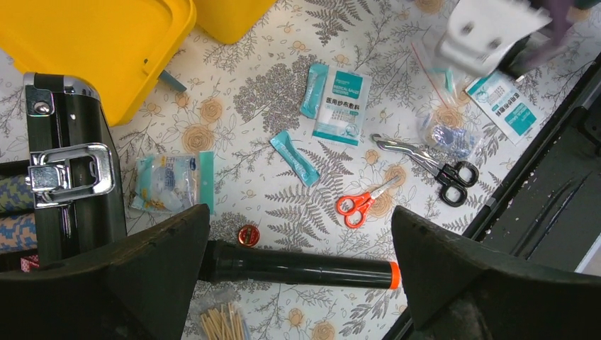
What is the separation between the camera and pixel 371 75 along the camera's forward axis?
1.326ft

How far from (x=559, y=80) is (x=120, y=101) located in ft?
1.836

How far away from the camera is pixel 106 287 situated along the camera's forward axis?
0.072 m

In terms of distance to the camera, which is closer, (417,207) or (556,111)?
(417,207)

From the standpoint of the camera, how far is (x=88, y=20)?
1.008 ft

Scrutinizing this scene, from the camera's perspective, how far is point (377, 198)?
389 mm

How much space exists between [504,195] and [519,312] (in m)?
0.408

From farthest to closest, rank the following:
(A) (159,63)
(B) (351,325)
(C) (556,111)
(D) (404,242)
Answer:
(C) (556,111) > (B) (351,325) > (A) (159,63) > (D) (404,242)

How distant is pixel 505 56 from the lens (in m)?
0.205

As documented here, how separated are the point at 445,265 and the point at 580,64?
516 mm

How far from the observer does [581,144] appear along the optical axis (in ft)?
1.353

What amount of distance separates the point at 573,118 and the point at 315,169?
36.7 centimetres

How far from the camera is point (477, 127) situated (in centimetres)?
40.7

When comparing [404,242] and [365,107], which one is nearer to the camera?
[404,242]

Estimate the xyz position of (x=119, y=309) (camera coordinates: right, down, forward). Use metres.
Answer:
(-0.047, 0.035, 0.077)

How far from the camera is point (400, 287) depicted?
38.0 cm

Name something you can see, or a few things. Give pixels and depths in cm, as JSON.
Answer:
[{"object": "black flashlight", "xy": [298, 268], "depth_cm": 34.3}, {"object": "black case", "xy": [66, 183], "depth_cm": 14.6}]

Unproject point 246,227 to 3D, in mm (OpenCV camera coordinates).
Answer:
(-67, 66, 370)
